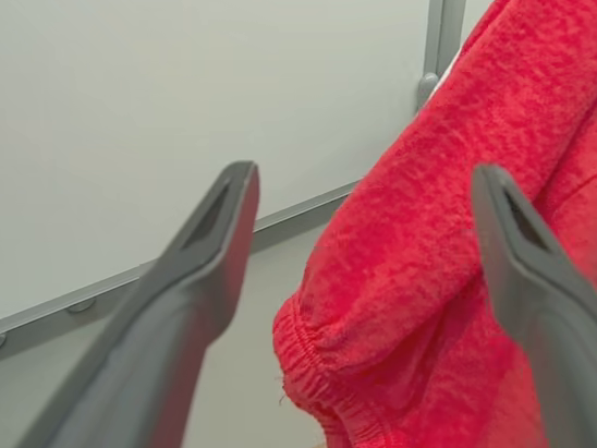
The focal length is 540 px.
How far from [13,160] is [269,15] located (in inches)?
12.77

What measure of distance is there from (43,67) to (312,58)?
31.9cm

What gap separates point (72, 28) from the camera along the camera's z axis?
52.7 centimetres

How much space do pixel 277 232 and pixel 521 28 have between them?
732 millimetres

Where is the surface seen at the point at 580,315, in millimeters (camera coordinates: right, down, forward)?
(40, 13, 73)

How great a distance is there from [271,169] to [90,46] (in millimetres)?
296

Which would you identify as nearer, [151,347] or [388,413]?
[151,347]

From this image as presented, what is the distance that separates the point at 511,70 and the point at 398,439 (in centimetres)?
14.0

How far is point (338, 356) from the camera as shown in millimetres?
193

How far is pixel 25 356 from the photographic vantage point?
0.716m

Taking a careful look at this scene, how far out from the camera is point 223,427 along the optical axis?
0.629 meters

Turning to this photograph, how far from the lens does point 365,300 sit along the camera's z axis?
185 mm

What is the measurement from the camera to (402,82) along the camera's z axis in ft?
2.606

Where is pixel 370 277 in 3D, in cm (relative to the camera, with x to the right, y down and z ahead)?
(2.6, 1.8, 18.5)

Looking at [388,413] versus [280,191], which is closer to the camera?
[388,413]

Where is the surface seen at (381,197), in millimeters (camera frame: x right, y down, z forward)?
(29, -9, 180)

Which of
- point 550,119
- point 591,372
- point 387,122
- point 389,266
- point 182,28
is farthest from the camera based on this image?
point 387,122

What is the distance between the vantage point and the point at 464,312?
0.603ft

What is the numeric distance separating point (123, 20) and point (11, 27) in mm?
103

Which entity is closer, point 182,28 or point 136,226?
point 182,28

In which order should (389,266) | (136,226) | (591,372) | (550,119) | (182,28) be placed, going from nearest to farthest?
(591,372), (550,119), (389,266), (182,28), (136,226)

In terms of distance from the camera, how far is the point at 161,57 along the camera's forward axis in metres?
0.588

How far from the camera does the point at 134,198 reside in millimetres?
673
